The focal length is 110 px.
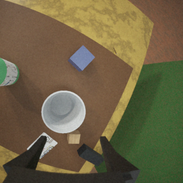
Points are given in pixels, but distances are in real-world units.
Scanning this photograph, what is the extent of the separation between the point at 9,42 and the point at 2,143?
29.8 centimetres

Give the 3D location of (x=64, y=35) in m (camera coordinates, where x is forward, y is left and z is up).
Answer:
(0.272, 0.071, 0.154)

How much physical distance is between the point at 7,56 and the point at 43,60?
0.105 meters

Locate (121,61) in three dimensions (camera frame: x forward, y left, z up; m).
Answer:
(0.337, -0.094, 0.095)

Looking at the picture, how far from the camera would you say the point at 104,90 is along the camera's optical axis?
326 mm

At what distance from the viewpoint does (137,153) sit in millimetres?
537

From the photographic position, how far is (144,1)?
4.286 feet

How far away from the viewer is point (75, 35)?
0.282 meters

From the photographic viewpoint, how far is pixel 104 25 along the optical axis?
1.012ft

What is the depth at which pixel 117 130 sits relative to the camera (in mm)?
782

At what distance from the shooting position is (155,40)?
55.36 inches

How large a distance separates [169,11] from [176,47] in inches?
35.44

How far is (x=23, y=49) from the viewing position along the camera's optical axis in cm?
24.0

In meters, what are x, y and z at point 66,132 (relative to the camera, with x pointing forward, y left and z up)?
(0.218, 0.052, -0.085)

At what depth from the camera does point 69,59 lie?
25.9 cm

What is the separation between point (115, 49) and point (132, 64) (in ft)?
0.267
